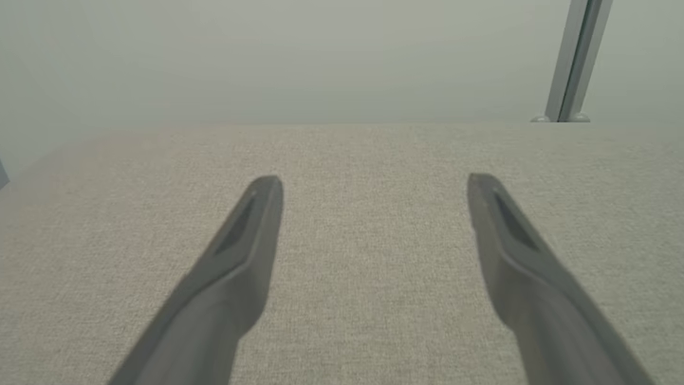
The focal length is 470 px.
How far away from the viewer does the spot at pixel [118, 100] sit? around 74.8 centimeters
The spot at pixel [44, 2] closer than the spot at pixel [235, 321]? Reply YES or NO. NO
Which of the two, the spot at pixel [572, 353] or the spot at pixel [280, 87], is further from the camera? the spot at pixel [280, 87]
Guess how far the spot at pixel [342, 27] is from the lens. around 69.1 centimeters
